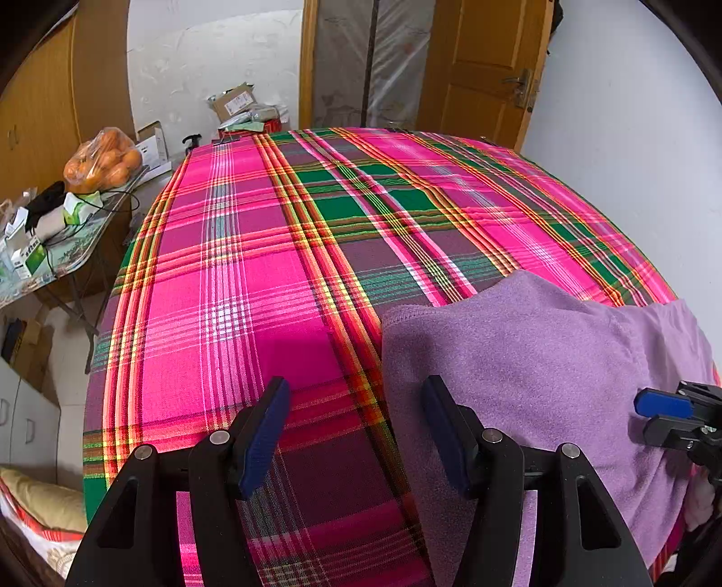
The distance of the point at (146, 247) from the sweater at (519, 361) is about 11 inches.
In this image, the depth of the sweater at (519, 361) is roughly 4 inches.
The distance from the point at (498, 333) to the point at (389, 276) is 3 inches.
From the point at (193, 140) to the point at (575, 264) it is 65 inches.
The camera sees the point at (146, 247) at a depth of 7 inches.
